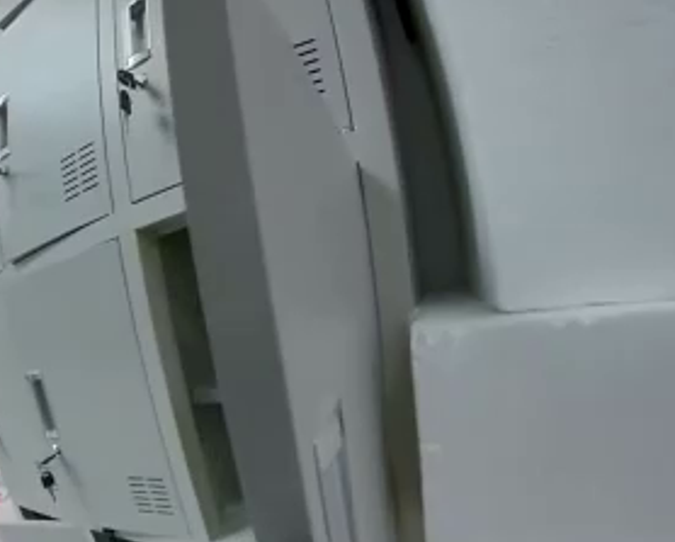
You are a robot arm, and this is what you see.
Q1. Could you work out the distance between the point at (103, 399) and the point at (100, 404) (m)? Roughly is fine.
A1. 0.01 m

Q2. Could you work out the distance between the point at (15, 336) and the point at (20, 193) (m)? Roughly is fine.
A2. 0.22 m

Q3. Could you work out the distance between the point at (600, 312) and the point at (554, 402) (m)? Roughly is fine.
A3. 0.07 m

Q4. Which one's further back, the point at (103, 399) or the point at (600, 312)?
A4. the point at (103, 399)

